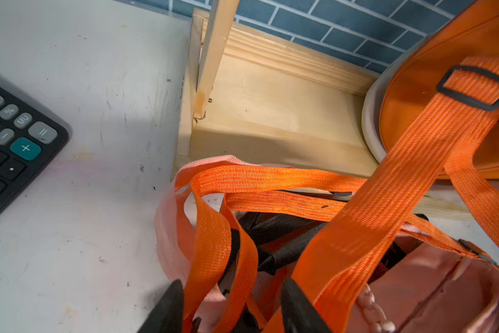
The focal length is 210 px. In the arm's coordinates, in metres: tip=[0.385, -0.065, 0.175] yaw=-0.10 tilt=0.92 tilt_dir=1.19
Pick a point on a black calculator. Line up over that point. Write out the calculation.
Black calculator: pixel (0, 140)
Spot straight below the gripper: (184, 268)
Error right in the image ≈ -0.187 m
Error up in the image ≈ 0.108 m
Image right, in the arm's axes = (cos(yaw), sin(yaw)) = (cos(-0.10), sin(-0.10)) = (0.995, -0.100)
Image up, in the arm's axes = (-sin(yaw), cos(yaw)) = (0.100, 0.995)
Move = error right * image right + error up * image up = -0.187 * (0.995, -0.100) + 0.108 * (0.100, 0.995) = (-0.175, 0.126) m
Target = tip + move = (0.385, -0.065) + (-0.175, 0.126) = (0.210, 0.061) m
Distance to move = sqrt((-0.175)^2 + 0.126^2) = 0.216 m
Lined up already (within 0.02 m)? 0.216 >= 0.02, so no
